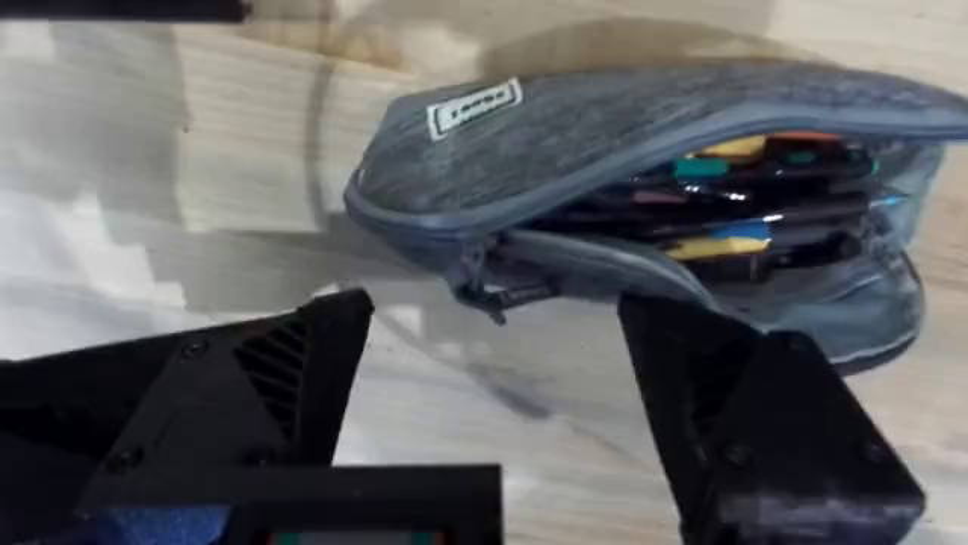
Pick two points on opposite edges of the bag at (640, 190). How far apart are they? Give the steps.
Real size: about 22.7 cm
Endpoints: (367, 150), (914, 230)
Apparent size = sqrt((914 - 367)^2 + (230 - 150)^2) = 553 px
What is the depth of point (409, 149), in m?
0.209
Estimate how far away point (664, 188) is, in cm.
22.8
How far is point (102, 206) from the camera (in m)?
0.269
